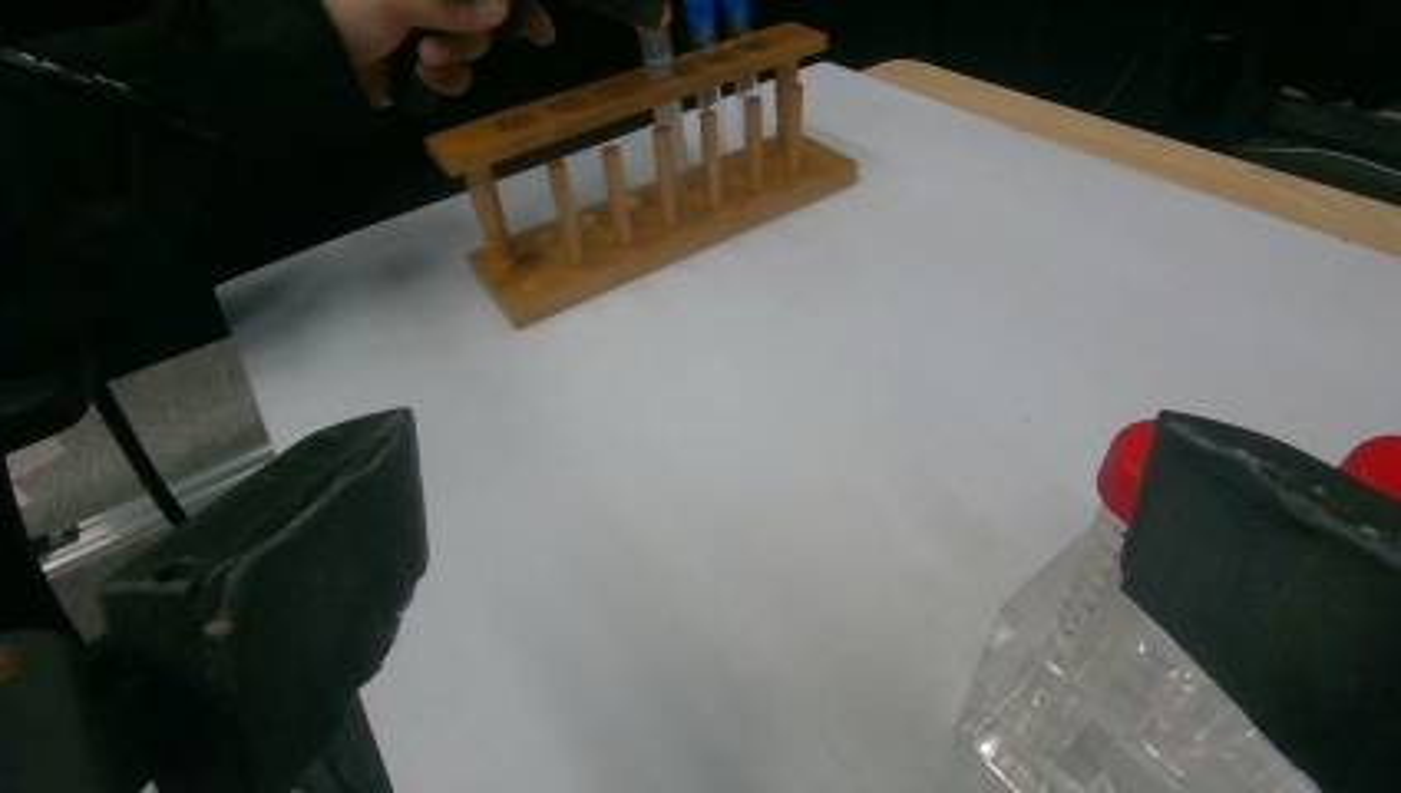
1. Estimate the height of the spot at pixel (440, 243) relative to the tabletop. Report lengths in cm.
Its height is 0.0 centimetres.
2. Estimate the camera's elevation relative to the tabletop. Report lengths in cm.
The camera is at 22.7 centimetres.
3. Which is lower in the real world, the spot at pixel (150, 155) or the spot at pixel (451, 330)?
The spot at pixel (451, 330) is lower.
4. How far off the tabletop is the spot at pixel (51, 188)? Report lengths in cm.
Its height is 10.3 centimetres.
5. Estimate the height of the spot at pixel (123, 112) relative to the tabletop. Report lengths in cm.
Its height is 12.3 centimetres.
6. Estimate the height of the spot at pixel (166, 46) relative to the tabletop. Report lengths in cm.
Its height is 14.2 centimetres.
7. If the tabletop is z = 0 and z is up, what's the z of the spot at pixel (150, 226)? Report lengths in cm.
Its height is 7.5 centimetres.
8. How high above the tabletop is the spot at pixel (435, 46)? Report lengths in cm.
It's 12.0 centimetres up.
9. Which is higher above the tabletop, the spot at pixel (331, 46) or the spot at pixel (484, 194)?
The spot at pixel (331, 46) is higher.
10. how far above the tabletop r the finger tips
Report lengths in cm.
I'd estimate 14.5 centimetres.
